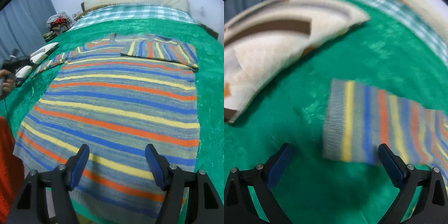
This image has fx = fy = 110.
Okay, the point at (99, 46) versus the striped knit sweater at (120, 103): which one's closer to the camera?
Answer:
the striped knit sweater at (120, 103)
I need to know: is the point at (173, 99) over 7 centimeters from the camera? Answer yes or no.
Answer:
yes
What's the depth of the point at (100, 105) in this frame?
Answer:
17.4 centimeters
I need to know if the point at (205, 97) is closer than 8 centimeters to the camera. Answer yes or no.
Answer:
no
